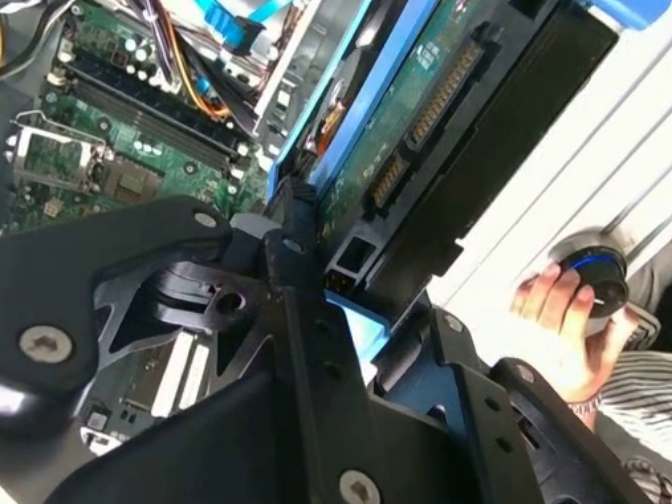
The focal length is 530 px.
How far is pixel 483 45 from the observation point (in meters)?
0.100

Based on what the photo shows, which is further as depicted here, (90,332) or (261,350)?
(261,350)

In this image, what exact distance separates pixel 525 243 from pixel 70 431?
19.03 inches

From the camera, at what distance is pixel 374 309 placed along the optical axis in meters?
0.126

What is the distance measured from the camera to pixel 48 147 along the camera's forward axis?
41.2cm

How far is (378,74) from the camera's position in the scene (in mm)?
131

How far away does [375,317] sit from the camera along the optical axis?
12.5 cm

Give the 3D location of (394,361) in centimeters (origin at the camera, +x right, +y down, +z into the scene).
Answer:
(1.4, 2.6, 12.7)

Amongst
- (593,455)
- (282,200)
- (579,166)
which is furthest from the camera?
(579,166)

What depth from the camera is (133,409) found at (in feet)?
1.351

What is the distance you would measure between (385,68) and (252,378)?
82 mm

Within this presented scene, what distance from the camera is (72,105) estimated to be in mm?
401

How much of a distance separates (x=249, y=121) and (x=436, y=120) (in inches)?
10.14

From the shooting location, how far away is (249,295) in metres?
0.109

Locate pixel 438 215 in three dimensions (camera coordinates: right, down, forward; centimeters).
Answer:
(2.2, -0.8, 11.3)

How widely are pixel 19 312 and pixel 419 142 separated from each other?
0.079 m

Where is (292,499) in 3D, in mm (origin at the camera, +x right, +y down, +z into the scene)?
(-5, 30, 63)

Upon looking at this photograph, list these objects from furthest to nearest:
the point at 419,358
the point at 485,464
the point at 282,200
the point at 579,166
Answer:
the point at 579,166, the point at 282,200, the point at 419,358, the point at 485,464

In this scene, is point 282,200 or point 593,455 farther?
point 282,200

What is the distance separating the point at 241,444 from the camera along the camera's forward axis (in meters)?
0.070

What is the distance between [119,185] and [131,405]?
18.3 centimetres

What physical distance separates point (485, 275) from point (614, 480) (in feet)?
1.424

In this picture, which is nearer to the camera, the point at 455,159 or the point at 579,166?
the point at 455,159
